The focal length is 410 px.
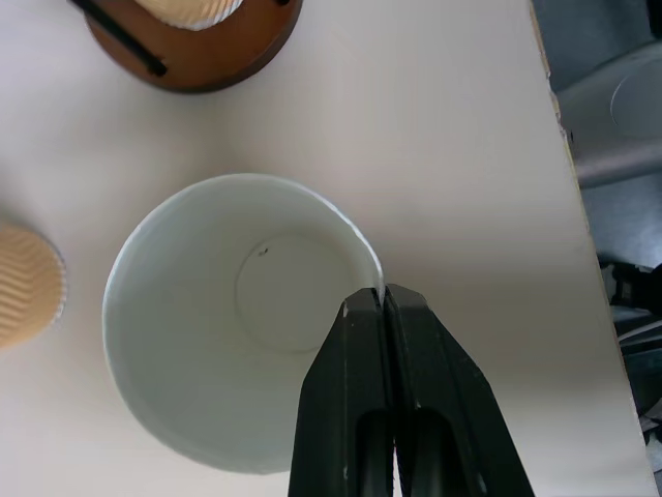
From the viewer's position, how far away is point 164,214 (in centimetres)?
9.9

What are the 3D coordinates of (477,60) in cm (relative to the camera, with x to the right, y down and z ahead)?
(6.4, -8.2, 17.5)

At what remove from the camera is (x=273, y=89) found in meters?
0.183

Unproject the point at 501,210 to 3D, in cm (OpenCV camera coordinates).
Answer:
(7.5, -1.7, 17.9)

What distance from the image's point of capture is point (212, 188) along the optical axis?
99 mm

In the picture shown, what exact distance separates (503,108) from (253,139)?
11.1 centimetres

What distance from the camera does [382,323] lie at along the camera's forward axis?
7.8cm

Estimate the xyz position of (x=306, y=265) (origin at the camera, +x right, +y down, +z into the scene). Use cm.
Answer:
(-1.0, 0.6, 16.3)

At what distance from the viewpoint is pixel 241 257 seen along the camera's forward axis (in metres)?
0.157

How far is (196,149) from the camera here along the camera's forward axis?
0.185 meters

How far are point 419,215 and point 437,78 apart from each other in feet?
0.198

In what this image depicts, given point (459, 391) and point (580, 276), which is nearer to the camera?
point (459, 391)

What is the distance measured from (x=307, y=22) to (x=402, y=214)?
9.6 cm

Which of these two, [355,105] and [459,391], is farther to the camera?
[355,105]

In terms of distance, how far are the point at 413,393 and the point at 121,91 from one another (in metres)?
0.189

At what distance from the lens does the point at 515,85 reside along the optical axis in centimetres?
17.5

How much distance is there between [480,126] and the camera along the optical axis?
0.581 feet

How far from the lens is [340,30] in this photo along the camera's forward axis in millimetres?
178

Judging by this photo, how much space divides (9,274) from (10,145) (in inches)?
2.48

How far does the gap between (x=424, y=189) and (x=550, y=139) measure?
5.9 cm
